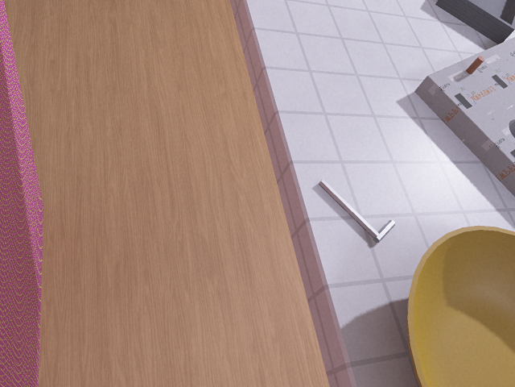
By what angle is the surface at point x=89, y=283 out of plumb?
90°
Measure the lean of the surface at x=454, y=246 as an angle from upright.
33°
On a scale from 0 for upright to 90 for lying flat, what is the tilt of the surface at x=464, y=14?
0°
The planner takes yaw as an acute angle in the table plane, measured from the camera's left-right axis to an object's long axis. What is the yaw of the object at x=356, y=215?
44°
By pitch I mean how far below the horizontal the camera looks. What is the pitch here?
54°
